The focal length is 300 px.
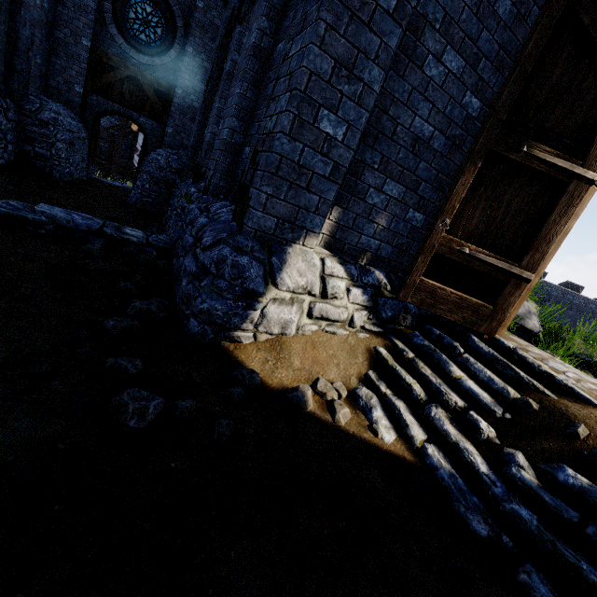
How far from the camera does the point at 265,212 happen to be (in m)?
3.04

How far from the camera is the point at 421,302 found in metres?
3.77

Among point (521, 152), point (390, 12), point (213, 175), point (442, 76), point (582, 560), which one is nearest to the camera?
point (582, 560)

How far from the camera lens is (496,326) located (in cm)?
376

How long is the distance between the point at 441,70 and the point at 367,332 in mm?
3221

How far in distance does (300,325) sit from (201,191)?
418cm

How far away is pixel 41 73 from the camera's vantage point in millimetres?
10008

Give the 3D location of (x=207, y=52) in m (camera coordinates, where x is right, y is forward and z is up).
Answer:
(-3.56, 11.70, 9.63)

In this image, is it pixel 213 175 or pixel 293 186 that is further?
pixel 213 175

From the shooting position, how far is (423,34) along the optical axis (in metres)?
3.20

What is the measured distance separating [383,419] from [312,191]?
243cm

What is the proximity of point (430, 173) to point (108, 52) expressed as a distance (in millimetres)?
13048

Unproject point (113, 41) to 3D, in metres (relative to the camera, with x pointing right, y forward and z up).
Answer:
(-6.63, 10.69, 9.20)

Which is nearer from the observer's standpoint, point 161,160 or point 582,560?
point 582,560

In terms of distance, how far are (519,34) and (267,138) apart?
11.3ft

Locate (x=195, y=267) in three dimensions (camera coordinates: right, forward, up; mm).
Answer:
(-1137, 3293, 345)

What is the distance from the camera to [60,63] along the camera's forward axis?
33.7 ft

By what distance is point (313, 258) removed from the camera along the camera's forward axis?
3.47 meters

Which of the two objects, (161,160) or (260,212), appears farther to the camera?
(161,160)

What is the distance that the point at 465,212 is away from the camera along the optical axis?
352 centimetres

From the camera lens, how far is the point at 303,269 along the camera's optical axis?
3.31m

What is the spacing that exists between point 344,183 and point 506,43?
2.63 meters

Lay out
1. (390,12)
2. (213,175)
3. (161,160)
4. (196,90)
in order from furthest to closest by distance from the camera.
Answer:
1. (196,90)
2. (161,160)
3. (213,175)
4. (390,12)
